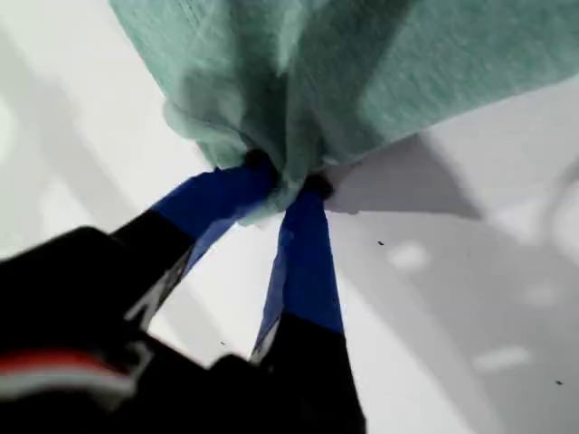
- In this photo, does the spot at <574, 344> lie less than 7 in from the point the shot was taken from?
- yes
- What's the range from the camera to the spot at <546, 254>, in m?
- 0.121 m
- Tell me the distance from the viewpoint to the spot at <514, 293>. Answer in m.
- 0.132 m
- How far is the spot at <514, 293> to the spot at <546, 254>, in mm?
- 17 mm
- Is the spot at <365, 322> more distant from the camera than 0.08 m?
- yes
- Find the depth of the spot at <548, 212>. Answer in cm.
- 11.6 cm
